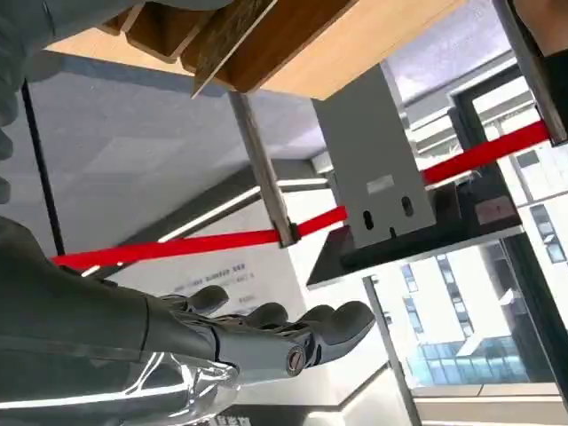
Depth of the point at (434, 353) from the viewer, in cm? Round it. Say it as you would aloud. three hundred eighty-seven centimetres
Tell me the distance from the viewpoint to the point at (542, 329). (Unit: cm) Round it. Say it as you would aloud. two hundred eighty-six centimetres
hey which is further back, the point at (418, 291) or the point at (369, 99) the point at (418, 291)
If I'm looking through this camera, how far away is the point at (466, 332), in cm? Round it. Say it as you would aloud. three hundred sixty-nine centimetres
